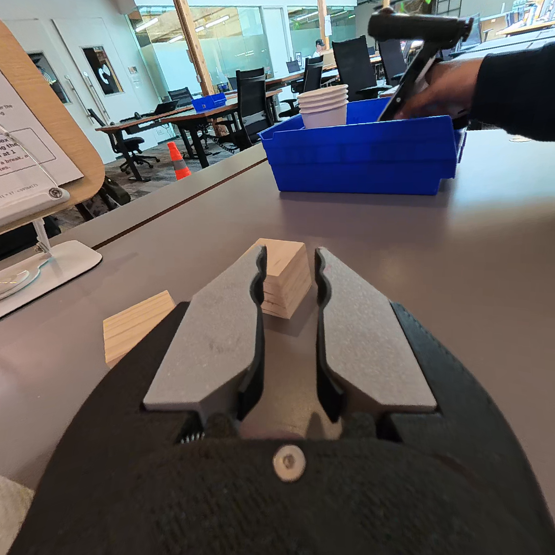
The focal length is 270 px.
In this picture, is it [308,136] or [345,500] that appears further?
[308,136]

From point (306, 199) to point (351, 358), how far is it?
0.410 m

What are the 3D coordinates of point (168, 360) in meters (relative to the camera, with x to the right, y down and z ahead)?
(-0.029, 0.022, 0.076)

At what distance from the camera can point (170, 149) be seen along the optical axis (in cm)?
181.3

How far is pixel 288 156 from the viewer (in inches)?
17.37

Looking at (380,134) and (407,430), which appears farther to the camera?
(380,134)

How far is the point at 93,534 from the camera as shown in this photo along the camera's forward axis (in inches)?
1.73

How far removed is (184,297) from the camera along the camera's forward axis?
307 millimetres

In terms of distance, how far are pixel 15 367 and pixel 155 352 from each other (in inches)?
11.88

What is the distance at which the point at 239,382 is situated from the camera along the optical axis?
2.75 inches

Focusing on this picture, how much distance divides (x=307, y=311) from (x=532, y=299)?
18.0cm

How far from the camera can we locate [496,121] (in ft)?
1.099

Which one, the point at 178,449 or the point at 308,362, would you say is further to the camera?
the point at 308,362

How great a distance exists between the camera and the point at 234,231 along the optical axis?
1.354ft

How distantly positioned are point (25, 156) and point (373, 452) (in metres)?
0.449

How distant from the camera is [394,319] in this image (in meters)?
0.085

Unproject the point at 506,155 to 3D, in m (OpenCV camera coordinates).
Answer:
(0.380, -0.202, 0.424)
